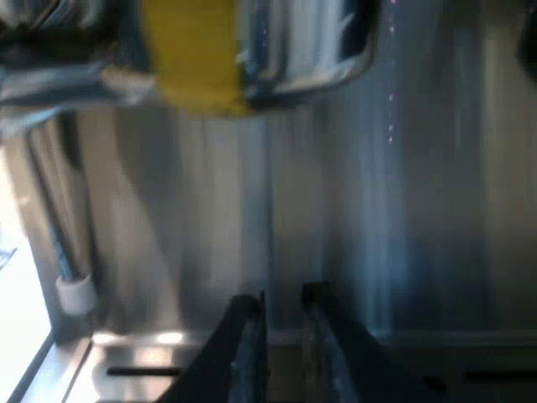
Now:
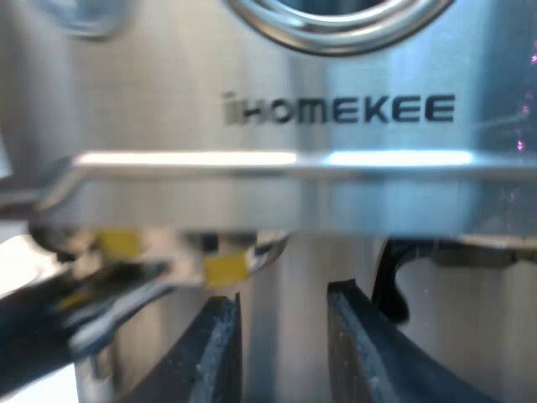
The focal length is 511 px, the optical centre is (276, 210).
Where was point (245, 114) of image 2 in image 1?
out of view
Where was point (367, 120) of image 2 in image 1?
out of view
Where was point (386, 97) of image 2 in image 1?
out of view
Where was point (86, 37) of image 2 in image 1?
out of view
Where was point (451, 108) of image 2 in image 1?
out of view
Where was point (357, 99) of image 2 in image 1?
out of view
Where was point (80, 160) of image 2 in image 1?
out of view
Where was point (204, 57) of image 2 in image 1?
out of view
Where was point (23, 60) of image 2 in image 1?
out of view
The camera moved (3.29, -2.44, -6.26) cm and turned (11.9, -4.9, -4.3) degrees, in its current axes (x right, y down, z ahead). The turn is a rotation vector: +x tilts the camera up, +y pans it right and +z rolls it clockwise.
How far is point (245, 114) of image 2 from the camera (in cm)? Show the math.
Same point in image 1: out of view, so can't triangulate
Estimated depth ≈ 9.5 cm
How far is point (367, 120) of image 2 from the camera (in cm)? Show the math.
Same point in image 1: out of view, so can't triangulate
Estimated depth ≈ 9.1 cm
